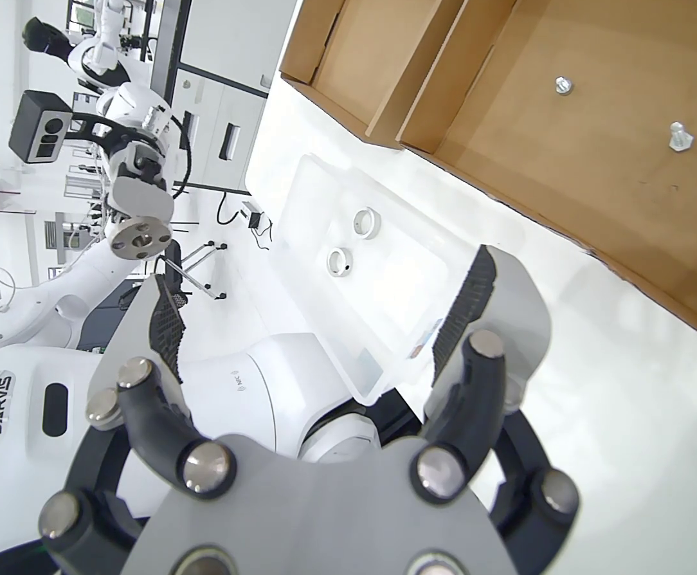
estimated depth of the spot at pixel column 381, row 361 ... 46.4 centimeters
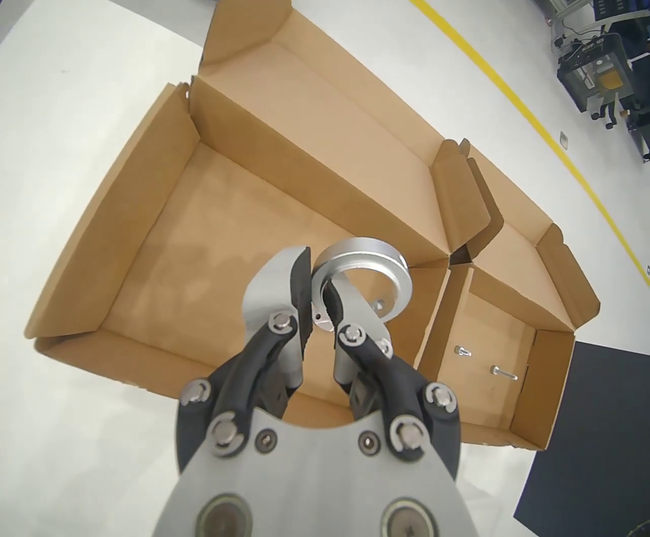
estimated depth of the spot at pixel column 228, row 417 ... 6.2 centimeters
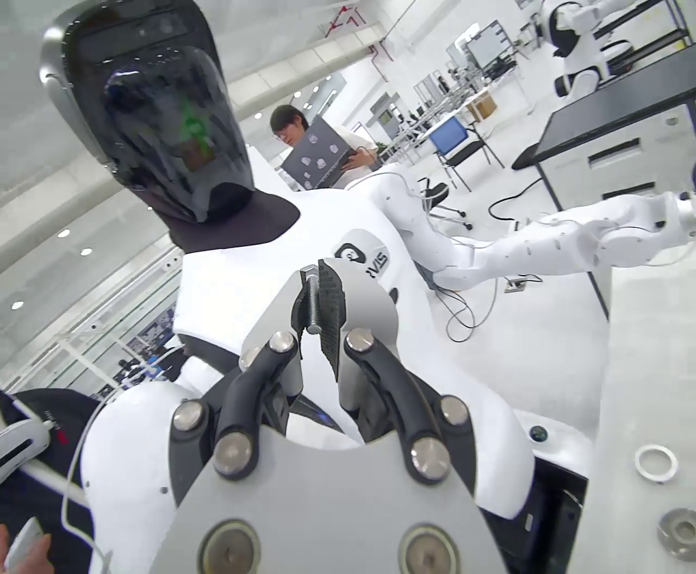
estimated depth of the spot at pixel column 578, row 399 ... 91.7 centimeters
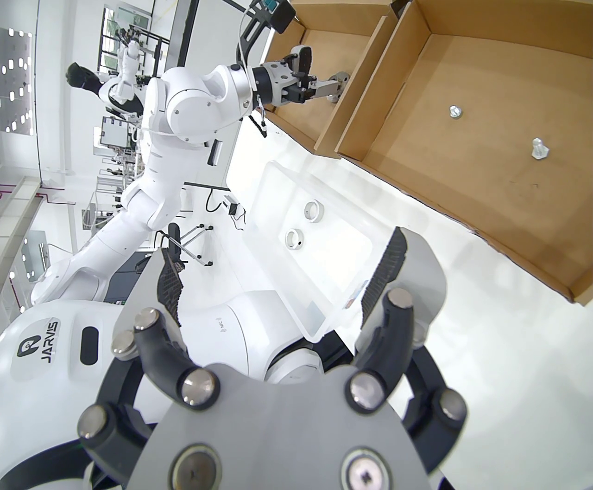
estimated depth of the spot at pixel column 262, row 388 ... 5.9 centimeters
